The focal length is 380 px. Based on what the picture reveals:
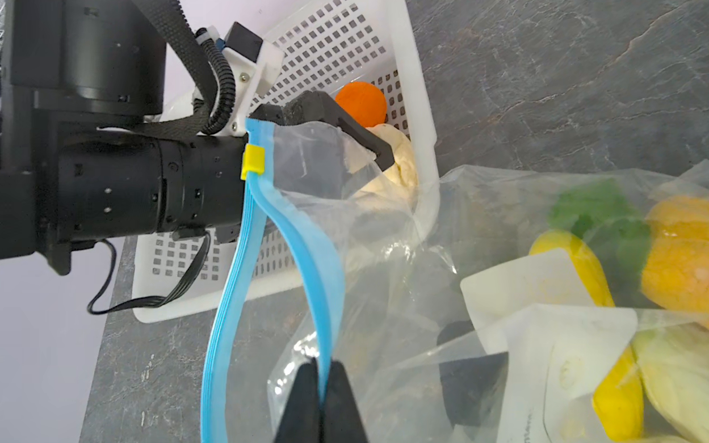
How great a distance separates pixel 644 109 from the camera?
0.927ft

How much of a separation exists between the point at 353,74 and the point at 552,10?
19.8 centimetres

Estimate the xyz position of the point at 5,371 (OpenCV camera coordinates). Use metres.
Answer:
(-0.523, 0.208, 0.555)

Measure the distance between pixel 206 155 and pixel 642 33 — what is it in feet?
1.065

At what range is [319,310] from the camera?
94 mm

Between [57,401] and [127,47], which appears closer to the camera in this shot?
[127,47]

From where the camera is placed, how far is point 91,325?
65.4 centimetres

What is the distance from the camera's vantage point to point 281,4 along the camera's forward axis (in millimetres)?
509

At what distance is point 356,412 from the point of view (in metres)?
0.081

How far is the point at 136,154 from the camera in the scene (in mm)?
186

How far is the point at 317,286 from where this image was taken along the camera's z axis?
9.6 cm

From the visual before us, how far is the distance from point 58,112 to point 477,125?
31.0 centimetres

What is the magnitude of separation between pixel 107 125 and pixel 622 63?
1.152 feet

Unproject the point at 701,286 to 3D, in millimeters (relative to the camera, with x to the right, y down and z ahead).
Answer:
(169, 27, 211)

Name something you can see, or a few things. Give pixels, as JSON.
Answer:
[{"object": "bag", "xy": [503, 217]}, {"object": "zipper", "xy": [324, 265]}]

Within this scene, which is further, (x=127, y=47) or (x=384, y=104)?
(x=384, y=104)

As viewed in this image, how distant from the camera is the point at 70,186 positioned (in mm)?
166

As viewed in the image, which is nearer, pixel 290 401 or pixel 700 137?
pixel 290 401
